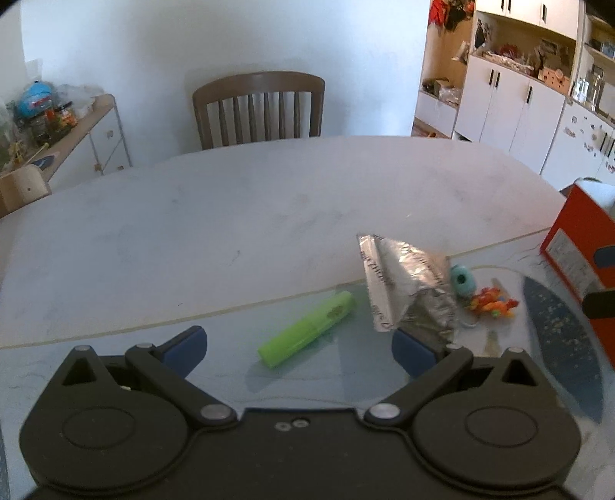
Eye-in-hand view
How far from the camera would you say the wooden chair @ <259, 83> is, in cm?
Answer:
82.0 cm
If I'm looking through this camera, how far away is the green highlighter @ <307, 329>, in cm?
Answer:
19.5 cm
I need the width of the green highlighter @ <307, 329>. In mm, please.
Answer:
19 mm
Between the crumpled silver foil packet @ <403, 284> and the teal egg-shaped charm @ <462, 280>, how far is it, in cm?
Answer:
6.9 cm
